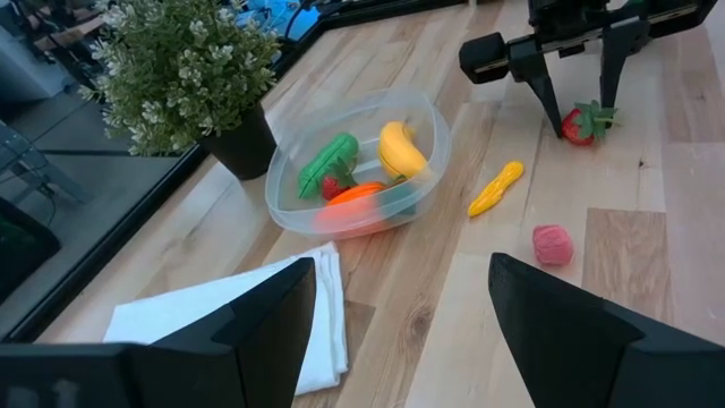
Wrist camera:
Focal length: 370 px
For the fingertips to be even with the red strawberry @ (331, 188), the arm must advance 24.0 cm.
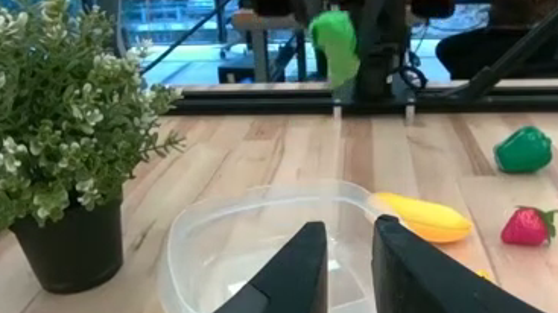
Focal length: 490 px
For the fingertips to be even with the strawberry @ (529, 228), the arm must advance 27.0 cm.
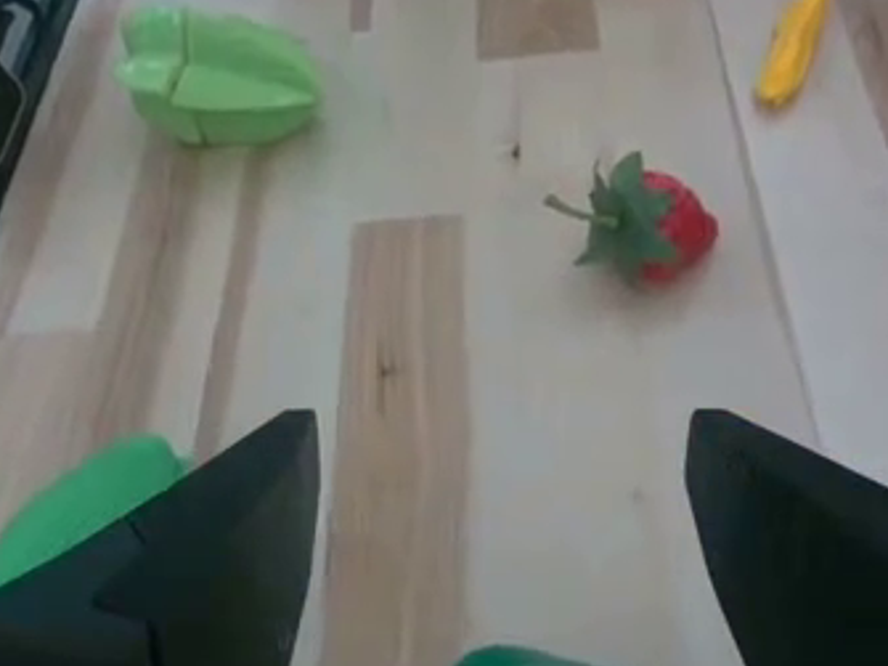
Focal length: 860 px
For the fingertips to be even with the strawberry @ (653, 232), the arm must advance 13.9 cm.
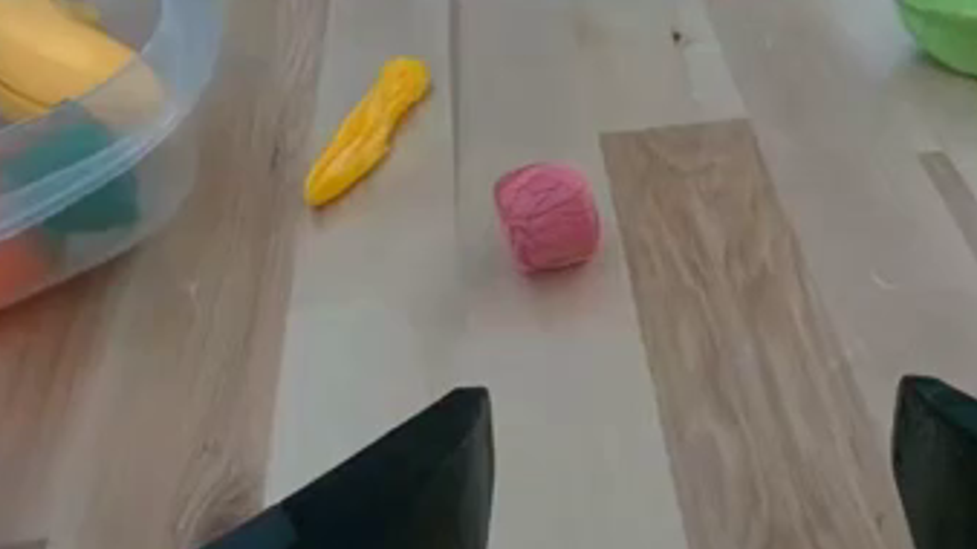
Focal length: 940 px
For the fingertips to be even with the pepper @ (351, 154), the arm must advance 17.2 cm.
